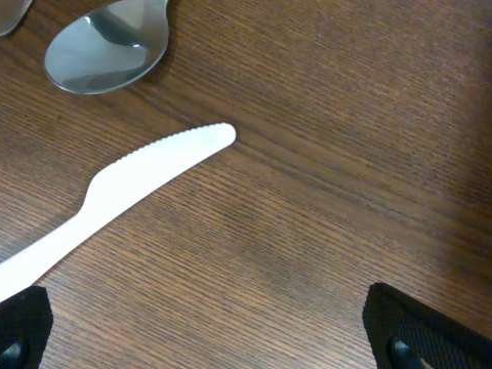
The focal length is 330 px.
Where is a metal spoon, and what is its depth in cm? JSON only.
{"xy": [105, 50], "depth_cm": 16.1}
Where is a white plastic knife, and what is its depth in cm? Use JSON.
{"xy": [141, 172], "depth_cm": 16.0}
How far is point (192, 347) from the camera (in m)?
0.16
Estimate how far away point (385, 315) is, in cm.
8.5
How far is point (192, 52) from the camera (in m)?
0.17
